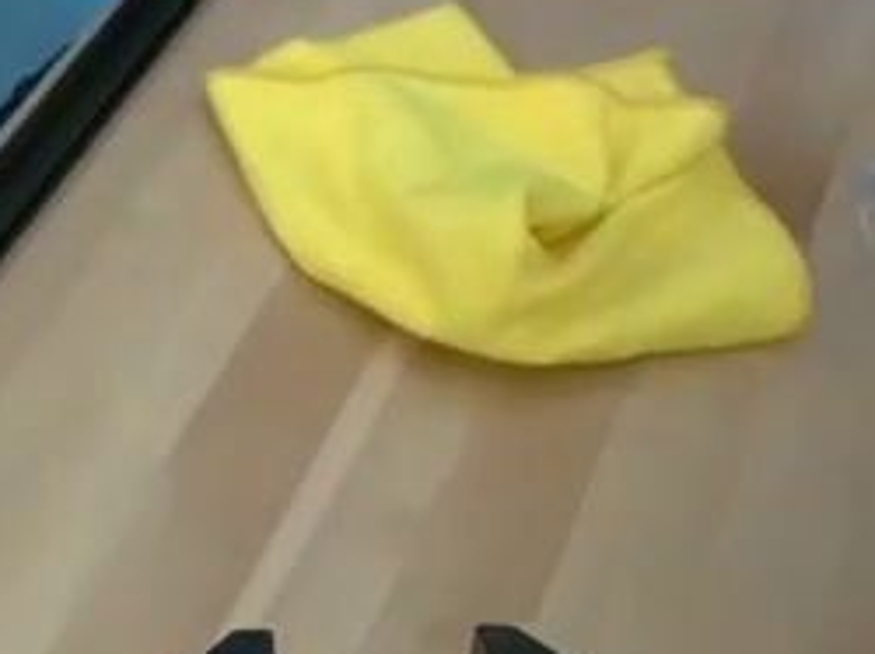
the cloth at [523, 208] measured length (millimeters)	237
